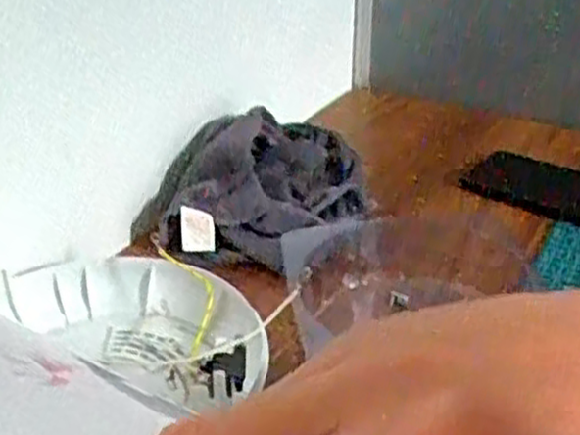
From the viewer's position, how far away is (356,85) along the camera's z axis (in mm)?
993

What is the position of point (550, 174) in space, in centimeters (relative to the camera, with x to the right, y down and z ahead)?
(25.7, -4.2, 75.6)

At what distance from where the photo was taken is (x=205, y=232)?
2.003ft

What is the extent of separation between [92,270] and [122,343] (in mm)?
65

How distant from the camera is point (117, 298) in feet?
1.812

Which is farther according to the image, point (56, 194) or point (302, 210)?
point (56, 194)

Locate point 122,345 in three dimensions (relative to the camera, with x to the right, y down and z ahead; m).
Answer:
(-0.110, 0.084, 0.514)

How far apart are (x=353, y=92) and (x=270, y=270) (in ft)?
1.516

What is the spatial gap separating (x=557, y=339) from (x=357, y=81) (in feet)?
2.738

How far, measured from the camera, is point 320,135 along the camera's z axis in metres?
0.741

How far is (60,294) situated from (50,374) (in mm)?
357

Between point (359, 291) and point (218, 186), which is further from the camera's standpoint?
point (218, 186)

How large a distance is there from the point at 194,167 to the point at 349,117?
41.1 cm

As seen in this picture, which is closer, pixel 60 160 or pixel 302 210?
pixel 302 210

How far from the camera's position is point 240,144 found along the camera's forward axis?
0.687 metres

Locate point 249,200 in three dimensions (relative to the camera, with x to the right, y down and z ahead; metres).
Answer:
(-0.034, -0.014, 0.652)

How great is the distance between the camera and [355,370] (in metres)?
0.160

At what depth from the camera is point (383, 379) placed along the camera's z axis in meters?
0.156

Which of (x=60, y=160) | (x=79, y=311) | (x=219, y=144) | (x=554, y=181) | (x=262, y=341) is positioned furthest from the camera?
(x=60, y=160)

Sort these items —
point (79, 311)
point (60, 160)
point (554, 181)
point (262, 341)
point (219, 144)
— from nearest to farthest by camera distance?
point (262, 341) < point (79, 311) < point (219, 144) < point (554, 181) < point (60, 160)

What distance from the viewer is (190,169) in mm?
645

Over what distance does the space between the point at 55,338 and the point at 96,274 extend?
0.167ft

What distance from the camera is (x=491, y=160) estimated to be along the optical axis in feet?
2.504
